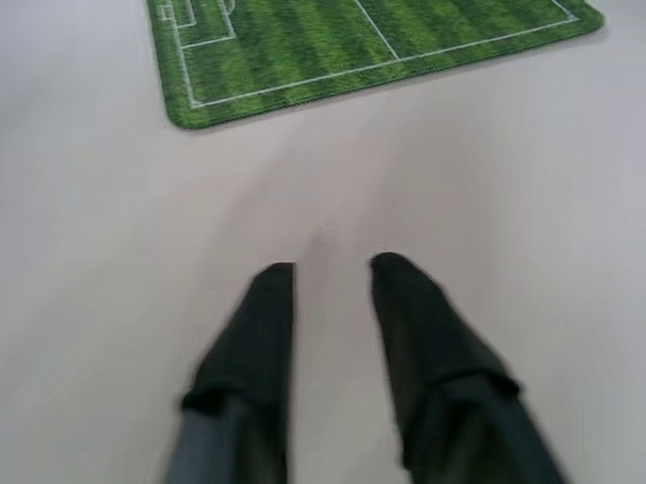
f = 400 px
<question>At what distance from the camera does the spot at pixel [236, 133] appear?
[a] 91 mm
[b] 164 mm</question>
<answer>[b] 164 mm</answer>
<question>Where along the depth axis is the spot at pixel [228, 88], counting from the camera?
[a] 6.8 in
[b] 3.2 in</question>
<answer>[a] 6.8 in</answer>
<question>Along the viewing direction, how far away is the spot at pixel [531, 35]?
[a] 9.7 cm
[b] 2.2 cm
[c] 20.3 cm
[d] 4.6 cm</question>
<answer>[c] 20.3 cm</answer>
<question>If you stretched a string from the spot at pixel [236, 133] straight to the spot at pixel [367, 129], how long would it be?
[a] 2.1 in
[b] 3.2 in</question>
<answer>[a] 2.1 in</answer>
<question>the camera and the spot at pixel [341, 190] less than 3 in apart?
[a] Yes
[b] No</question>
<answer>[b] No</answer>
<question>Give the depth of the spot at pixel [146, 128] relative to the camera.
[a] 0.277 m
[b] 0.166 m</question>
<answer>[b] 0.166 m</answer>
